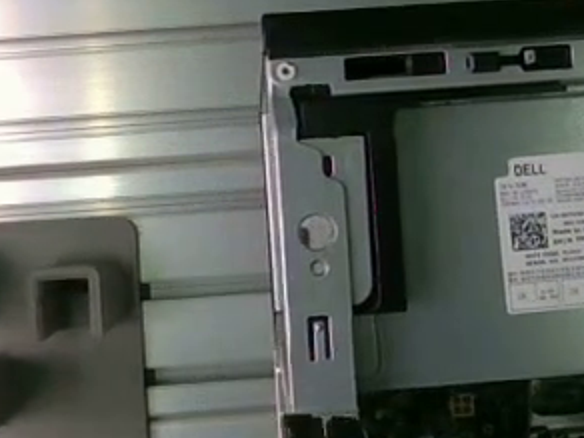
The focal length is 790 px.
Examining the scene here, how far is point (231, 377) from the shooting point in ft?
1.239

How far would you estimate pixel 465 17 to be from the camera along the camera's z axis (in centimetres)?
20.6

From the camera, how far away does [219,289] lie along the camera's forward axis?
37.6 cm

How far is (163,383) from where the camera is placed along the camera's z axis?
0.378 metres

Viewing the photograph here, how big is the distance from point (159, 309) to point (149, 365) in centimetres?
2.6

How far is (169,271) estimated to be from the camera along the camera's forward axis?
37.5cm

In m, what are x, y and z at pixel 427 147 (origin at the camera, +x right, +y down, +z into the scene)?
(0.037, -0.020, 0.216)

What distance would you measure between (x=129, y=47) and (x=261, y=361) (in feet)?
0.529

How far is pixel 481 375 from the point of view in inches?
8.67

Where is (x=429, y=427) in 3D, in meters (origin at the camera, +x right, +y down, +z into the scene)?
(0.061, 0.092, 0.361)

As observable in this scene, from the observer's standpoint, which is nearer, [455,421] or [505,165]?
[505,165]

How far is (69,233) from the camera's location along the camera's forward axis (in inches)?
14.49

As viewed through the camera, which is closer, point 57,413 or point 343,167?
point 343,167

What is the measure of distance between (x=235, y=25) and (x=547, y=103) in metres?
0.193

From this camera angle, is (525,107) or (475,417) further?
(475,417)

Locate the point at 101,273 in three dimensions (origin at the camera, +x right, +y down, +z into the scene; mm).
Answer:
(-81, 22, 335)

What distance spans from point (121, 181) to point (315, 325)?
7.71 inches

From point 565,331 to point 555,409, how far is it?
0.155 metres

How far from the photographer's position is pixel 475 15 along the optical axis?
206 mm

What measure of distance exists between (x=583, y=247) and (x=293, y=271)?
0.268ft

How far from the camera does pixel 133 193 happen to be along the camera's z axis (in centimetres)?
37.3
